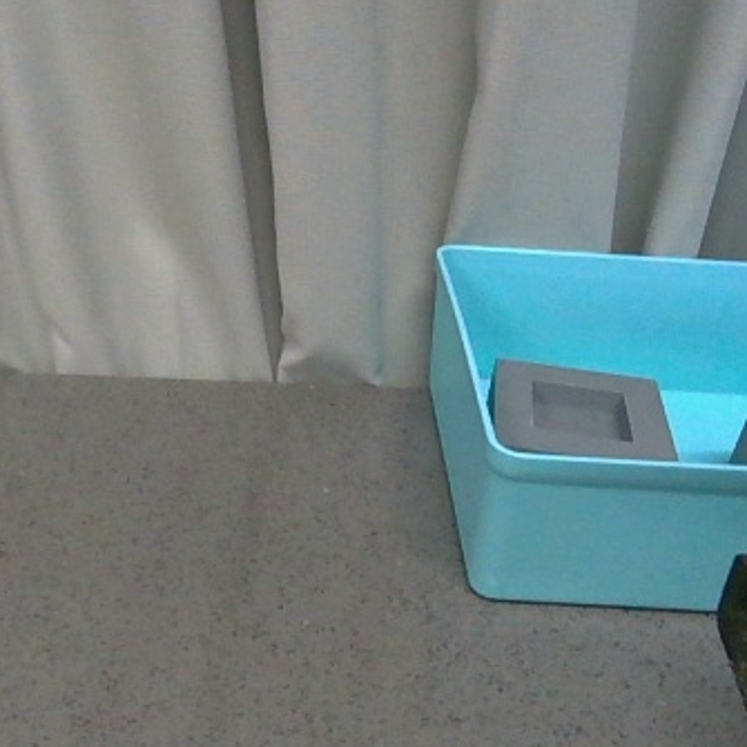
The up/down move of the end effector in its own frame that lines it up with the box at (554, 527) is 0.189 meters down.
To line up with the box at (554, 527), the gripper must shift right.
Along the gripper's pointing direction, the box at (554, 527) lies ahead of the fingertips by 0.269 meters.
